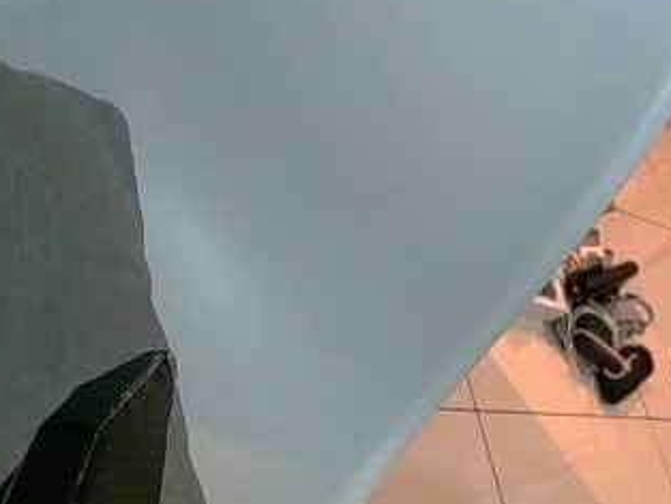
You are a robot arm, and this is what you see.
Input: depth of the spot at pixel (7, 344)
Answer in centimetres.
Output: 39.1
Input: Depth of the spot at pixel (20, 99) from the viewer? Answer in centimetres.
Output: 48.0
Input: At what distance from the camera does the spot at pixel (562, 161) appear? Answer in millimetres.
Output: 529
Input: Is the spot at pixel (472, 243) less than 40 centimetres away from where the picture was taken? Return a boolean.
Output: False
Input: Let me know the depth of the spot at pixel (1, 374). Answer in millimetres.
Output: 381
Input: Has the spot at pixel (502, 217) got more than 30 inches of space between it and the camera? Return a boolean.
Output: False
